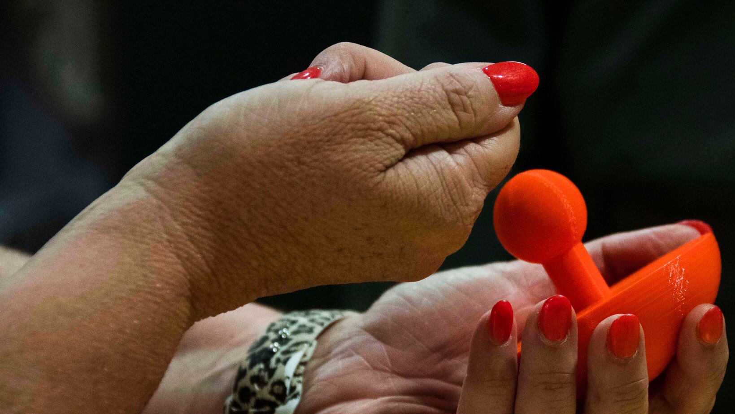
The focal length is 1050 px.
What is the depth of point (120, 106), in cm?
32.7
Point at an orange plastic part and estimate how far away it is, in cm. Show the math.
Pixel: (575, 274)
Edges: (497, 199), (684, 317)
Span in the image = sqrt((684 - 497)^2 + (317 - 199)^2) = 221 px
Actual span ≈ 5.9 cm
Distance from the camera = focal length * actual span / span in the image = 1050 * 5.9 / 221 = 28.0 cm
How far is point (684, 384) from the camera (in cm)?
29.9
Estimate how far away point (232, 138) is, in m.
0.247
